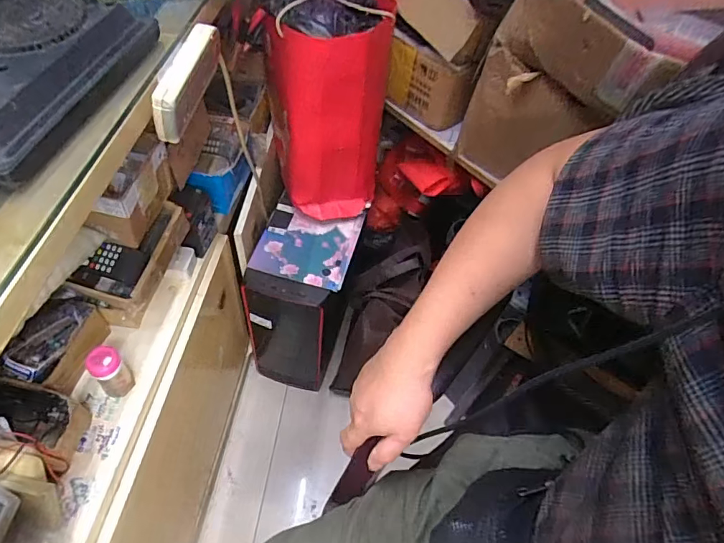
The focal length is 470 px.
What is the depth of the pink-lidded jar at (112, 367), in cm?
65.1
